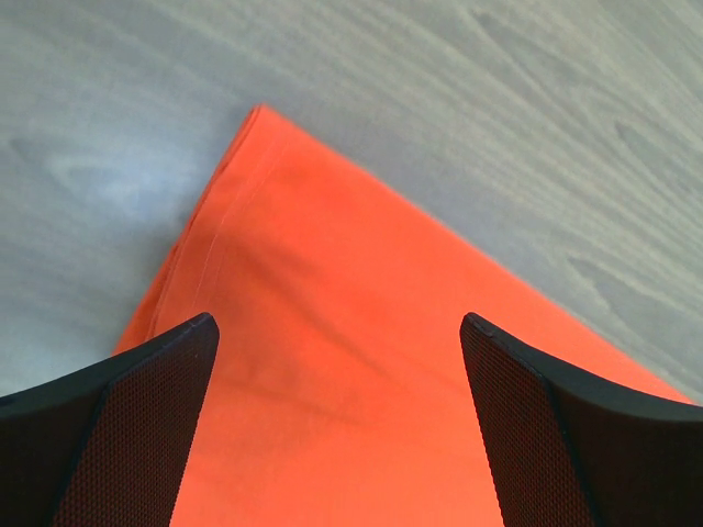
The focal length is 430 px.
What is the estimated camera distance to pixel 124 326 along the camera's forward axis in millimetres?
186

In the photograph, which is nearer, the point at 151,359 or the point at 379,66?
the point at 151,359

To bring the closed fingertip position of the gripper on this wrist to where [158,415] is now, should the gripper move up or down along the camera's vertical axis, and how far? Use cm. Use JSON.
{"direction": "down", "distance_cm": 1.8}

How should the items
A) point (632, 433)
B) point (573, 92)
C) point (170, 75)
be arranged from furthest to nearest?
point (573, 92)
point (170, 75)
point (632, 433)

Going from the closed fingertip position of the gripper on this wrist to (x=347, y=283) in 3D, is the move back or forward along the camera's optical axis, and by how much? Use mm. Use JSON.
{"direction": "forward", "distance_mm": 70}

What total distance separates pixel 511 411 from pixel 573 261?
202 millimetres

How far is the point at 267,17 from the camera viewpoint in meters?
0.20

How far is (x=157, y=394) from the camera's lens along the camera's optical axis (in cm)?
10.6

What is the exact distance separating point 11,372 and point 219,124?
134 mm

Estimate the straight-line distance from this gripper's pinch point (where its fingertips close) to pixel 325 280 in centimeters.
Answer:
6.7

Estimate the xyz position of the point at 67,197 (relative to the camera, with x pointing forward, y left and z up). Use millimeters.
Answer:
(175, 118, 29)

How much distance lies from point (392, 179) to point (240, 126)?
0.261 feet

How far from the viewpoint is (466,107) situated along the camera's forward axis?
236 millimetres

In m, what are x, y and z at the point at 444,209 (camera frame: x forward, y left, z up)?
(0.236, -0.049, 0.033)

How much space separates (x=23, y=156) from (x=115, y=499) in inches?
5.80

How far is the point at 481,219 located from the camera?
24.5cm

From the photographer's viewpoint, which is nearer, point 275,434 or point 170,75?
point 170,75

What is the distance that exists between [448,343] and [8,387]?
0.21m

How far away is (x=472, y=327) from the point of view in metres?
0.14

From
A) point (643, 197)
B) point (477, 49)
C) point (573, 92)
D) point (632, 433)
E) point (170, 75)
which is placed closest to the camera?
point (632, 433)

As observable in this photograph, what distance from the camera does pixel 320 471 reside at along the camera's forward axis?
22.3 cm

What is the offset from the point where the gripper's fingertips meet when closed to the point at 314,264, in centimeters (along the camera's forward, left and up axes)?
(6.3, 1.3, 2.1)

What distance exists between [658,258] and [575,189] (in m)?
0.09

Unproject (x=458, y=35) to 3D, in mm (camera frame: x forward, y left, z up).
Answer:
(231, -56, 126)

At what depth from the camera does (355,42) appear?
211 millimetres

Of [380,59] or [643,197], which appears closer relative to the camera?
[380,59]

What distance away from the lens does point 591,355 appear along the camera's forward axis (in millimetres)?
283
